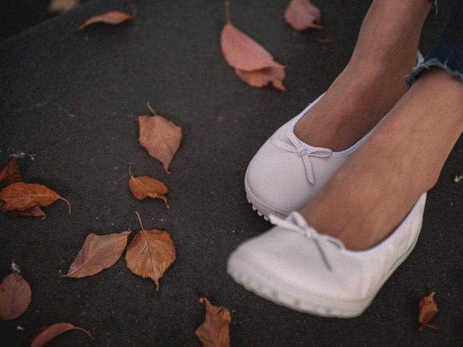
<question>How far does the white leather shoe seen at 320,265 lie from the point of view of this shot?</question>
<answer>Depth: 49.9 centimetres.</answer>
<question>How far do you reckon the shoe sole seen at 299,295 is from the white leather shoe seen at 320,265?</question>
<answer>My estimate is 3.7 centimetres.</answer>
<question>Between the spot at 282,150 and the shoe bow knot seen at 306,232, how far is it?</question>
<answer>Just about 16.6 centimetres.</answer>
